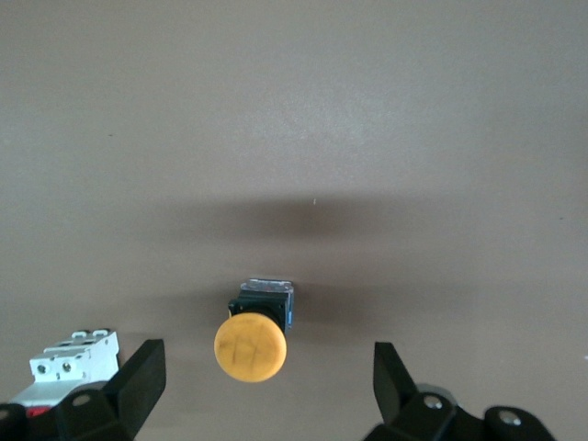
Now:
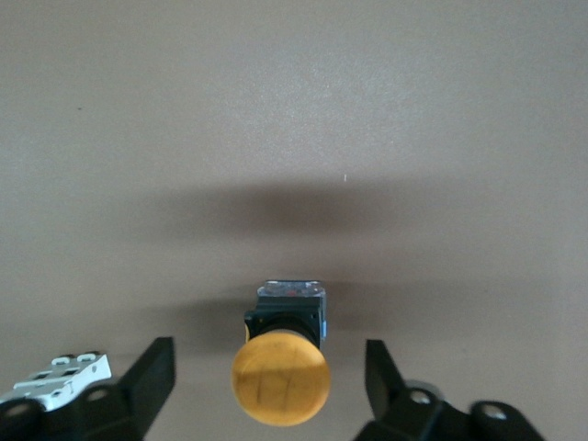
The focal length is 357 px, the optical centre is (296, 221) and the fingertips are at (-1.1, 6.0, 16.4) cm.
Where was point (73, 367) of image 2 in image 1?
[90, 339]
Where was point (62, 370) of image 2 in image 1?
[80, 341]
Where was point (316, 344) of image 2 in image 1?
[279, 325]
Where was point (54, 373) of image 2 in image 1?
[75, 343]
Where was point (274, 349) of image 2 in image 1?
[246, 324]
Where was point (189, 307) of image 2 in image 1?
[186, 296]
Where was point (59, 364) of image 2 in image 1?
[77, 337]
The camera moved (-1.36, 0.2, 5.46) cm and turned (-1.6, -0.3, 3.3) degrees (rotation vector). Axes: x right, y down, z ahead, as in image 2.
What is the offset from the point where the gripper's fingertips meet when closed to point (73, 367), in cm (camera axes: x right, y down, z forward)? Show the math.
Same point in image 1: (90, 339)
Lens distortion: small
Corrected for the turn = (90, 339) rotated by (1.6, 0.3, -3.3) degrees = (101, 339)
Shift in x = 101 - 73 = 28 px
Pixels from centre = 101 - 296 = -195 px
Depth = (focal length * move right - pixels from centre * move ahead) / shift = (357 * (-1.36) - (-195) * 5.46) / 28 = (-485.52 - (-1064.7)) / 28 = 579.18 / 28 = 20.7 cm
Right of the camera: about -13.0 cm
Down from the camera: about 8.6 cm
From the fingertips = (right, down, depth) - fingertips = (-13.0, 8.6, 20.7) - (-1.1, 6.0, 16.4) = (-11.9, 2.6, 4.3) cm
Between the fingers? no
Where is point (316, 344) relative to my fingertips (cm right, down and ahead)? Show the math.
Same point in image 1: (279, 325)
Lens distortion: small
Corrected for the turn = (279, 325) rotated by (1.6, 0.3, -3.3) degrees = (287, 315)
Shift in x = 287 - 316 = -29 px
Pixels from centre = 287 - 296 = -9 px
Depth = (focal length * move right - pixels from centre * move ahead) / shift = (357 * (-1.36) - (-9) * 5.46) / (-29) = (-485.52 - (-49.14)) / (-29) = -436.38 / (-29) = 15.0 cm
Right of the camera = (x - centre x) * depth / focal length = (316 - 296) * 15.0 / 357 = 0.8 cm
Down from the camera = (y - centre y) * depth / focal length = (344 - 221) * 15.0 / 357 = 5.2 cm
From the fingertips = (right, down, depth) - fingertips = (0.8, 5.2, 15.0) - (-1.1, 6.0, 16.4) = (1.9, -0.8, -1.4) cm
Between the fingers? yes
